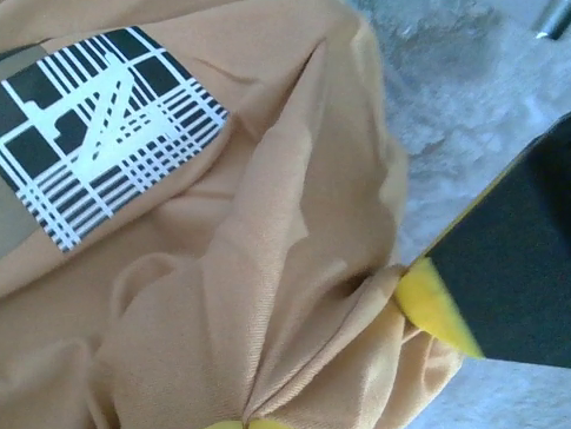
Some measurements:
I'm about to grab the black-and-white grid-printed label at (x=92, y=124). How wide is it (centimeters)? Approx. 7.2 cm.
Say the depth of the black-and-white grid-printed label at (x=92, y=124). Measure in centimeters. Approx. 15.1 cm.
